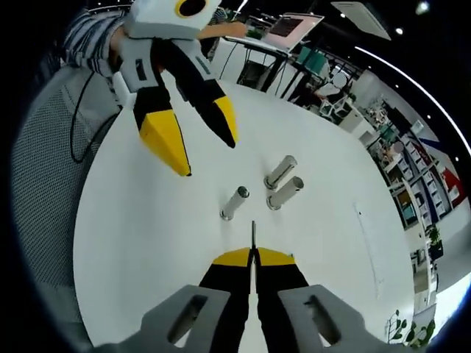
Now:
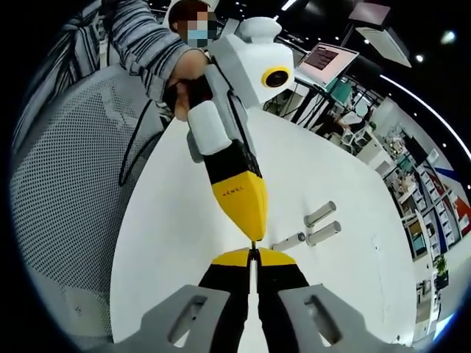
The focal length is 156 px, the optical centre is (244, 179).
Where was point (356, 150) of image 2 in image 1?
[337, 121]
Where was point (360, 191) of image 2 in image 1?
[336, 154]
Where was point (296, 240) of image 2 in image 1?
[238, 196]
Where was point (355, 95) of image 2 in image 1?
[332, 68]
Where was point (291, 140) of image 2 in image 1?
[252, 105]
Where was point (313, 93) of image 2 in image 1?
[279, 61]
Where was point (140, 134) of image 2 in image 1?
[95, 119]
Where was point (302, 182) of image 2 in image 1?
[263, 143]
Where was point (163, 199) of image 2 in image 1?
[112, 173]
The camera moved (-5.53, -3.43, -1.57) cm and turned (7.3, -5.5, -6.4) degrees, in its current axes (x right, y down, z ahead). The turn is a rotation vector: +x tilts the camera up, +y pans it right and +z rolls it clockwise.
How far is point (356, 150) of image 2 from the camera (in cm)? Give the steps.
Match in image 1: (337, 121)
Lens distortion: too large to triangulate
Depth by eye: about 277.4 cm
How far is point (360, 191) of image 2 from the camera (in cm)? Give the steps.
Match in image 1: (336, 154)
Lens distortion: too large to triangulate
Depth by eye: about 44.5 cm
